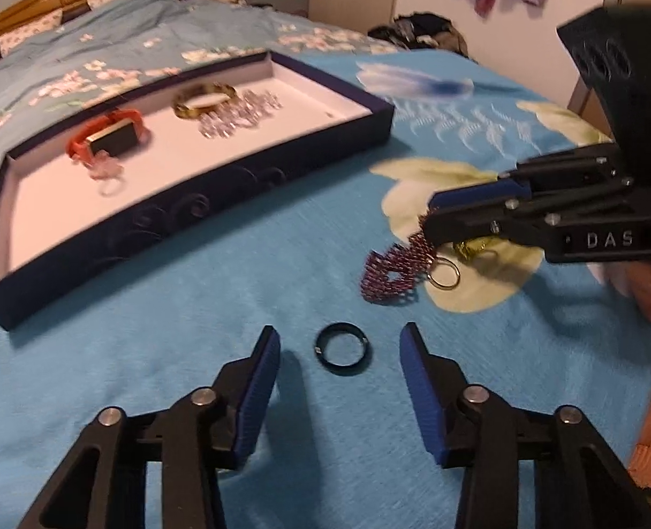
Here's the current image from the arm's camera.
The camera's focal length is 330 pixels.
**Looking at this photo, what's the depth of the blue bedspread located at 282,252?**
16.6 cm

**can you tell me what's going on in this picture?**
a gripper is reaching toward a ring on a blue floral bedspread, while another gripper marked das holds some beaded jewellery near a shallow tray of accessories.

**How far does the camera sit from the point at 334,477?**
10.1 cm

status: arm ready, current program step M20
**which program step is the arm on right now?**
step M20

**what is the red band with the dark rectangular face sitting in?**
the shallow box with dark sides

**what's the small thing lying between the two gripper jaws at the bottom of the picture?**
it's a plain black ring.

